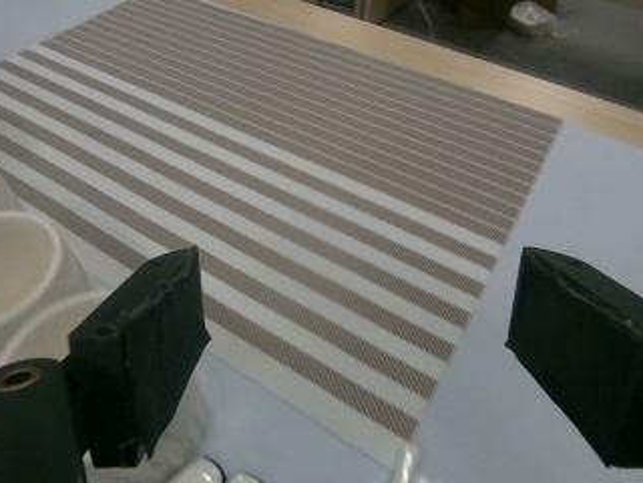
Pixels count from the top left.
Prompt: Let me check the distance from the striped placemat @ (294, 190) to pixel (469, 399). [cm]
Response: 16.7 centimeters.

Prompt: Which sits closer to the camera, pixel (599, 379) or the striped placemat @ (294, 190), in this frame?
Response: Pixel (599, 379).

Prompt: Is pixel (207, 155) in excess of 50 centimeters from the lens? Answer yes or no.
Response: No.

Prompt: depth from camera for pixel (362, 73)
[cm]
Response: 38.8 centimeters.

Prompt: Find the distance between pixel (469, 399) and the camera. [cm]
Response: 21.2 centimeters.

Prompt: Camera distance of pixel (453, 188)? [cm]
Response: 30.1 centimeters.

